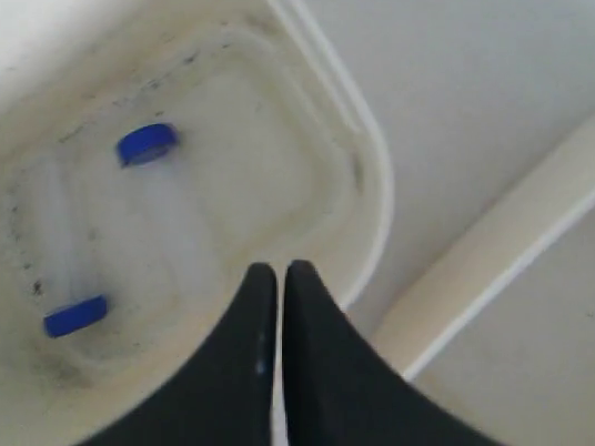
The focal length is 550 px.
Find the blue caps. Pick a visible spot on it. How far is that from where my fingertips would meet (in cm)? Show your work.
Where the fingertips would meet: pixel (281, 302), depth ≈ 12.0 cm
Blue caps: pixel (77, 315), depth ≈ 34.6 cm
Ahead = object depth − fingertip depth = 34.6 − 12.0 = 22.6 cm
Right of the fingertips ≈ -12.9 cm
Down from the fingertips ≈ 6.8 cm
Distance = √(ahead² + right² + down²) = √(22.6² + (-12.9)² + 6.8²) = 26.9 cm
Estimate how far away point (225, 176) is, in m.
0.340
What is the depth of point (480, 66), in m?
0.315
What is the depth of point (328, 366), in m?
0.077
